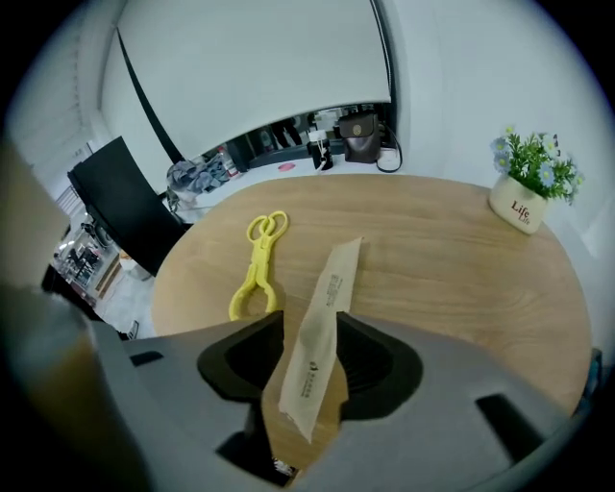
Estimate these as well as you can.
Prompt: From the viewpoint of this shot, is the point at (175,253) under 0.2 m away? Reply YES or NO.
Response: NO

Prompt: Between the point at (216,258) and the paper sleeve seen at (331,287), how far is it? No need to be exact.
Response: About 0.23 m apart.

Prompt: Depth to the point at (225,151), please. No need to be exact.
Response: It's 0.72 m away.

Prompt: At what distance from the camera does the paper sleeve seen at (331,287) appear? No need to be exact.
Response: Its depth is about 0.13 m.

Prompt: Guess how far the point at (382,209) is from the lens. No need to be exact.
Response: 0.23 m or so.

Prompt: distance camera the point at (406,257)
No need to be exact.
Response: Around 0.17 m.

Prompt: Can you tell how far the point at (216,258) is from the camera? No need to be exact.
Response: It's roughly 0.25 m from the lens.

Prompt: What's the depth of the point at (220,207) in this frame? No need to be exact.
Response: The camera is 0.42 m from the point at (220,207).

